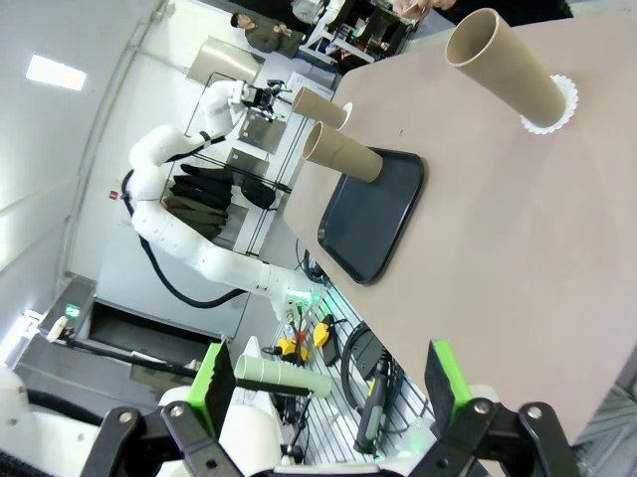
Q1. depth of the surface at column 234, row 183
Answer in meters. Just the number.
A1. 4.28

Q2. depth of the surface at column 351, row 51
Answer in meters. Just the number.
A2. 2.95

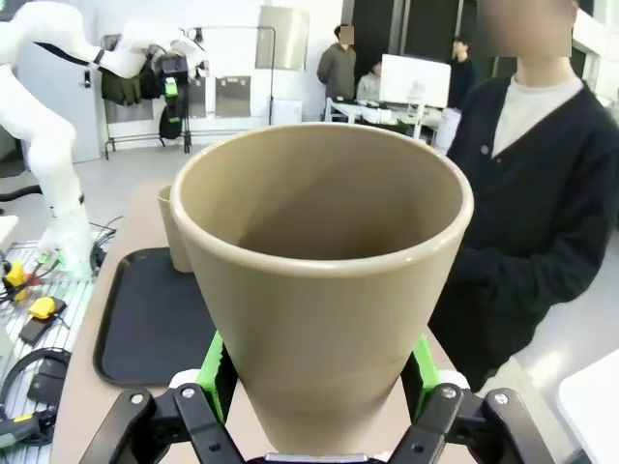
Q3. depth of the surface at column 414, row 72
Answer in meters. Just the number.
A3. 2.81

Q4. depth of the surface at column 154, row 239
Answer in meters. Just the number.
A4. 0.74

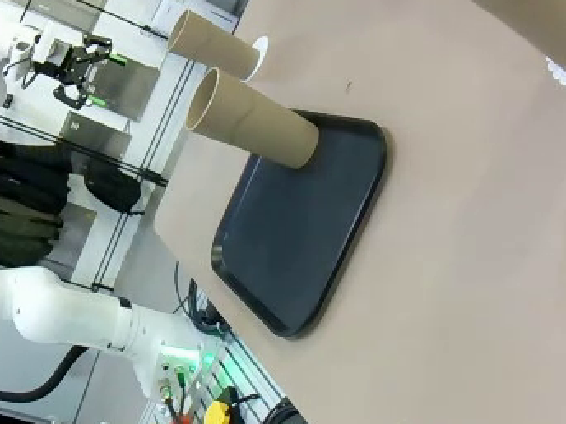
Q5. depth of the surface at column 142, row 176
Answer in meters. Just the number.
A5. 4.47

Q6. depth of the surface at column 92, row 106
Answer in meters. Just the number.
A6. 4.30

